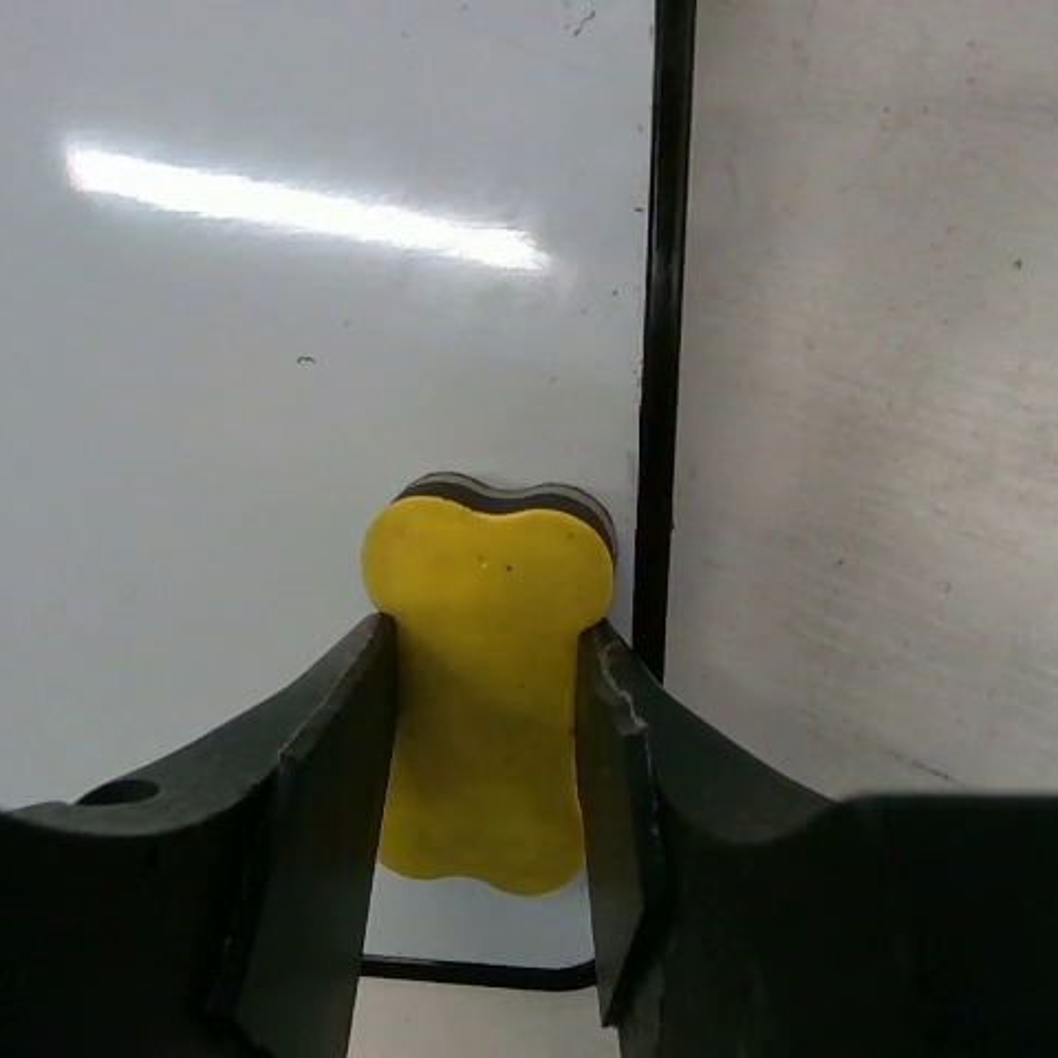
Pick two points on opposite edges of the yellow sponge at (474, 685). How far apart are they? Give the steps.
Real span ~ 6.9 cm
Edges: (454, 873), (496, 492)
Span in the image = sqrt((496 - 454)**2 + (873 - 492)**2) = 383 px
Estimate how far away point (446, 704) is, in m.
0.146
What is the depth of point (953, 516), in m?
0.158
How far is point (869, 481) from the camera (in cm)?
16.4
